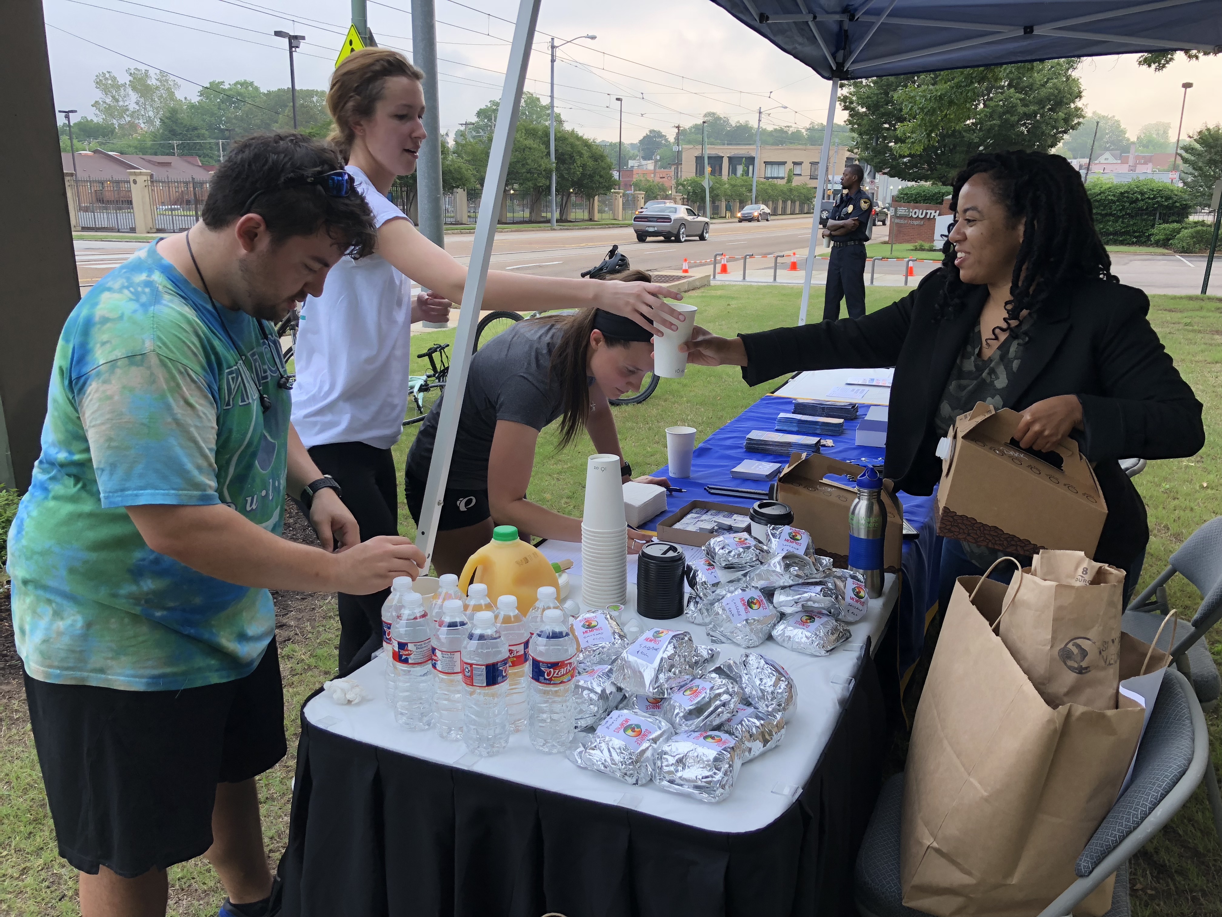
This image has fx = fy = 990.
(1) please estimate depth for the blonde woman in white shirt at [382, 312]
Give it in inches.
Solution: 80.3 in
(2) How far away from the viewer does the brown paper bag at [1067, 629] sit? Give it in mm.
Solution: 1337 mm
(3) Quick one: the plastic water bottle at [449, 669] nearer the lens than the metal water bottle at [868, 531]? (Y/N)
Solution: Y
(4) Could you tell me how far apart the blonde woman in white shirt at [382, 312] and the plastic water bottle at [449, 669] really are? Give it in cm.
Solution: 91.0 cm
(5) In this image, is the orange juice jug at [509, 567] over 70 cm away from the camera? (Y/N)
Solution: Y
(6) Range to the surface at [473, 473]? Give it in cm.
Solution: 236.7 cm
